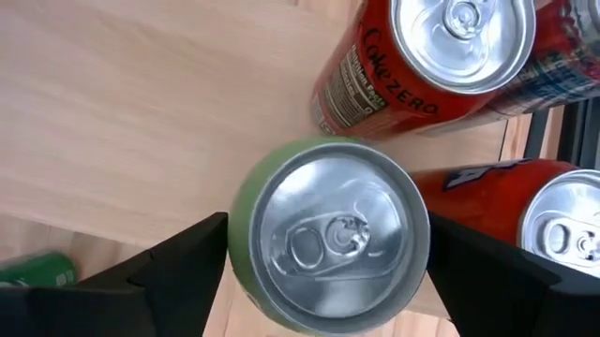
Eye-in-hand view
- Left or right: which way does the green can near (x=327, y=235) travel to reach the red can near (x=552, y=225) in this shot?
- Right
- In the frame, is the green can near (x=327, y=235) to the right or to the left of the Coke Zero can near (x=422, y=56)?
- Left
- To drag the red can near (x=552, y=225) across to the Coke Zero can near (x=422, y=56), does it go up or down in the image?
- Up
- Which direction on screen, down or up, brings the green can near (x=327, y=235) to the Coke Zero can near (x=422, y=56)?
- Up
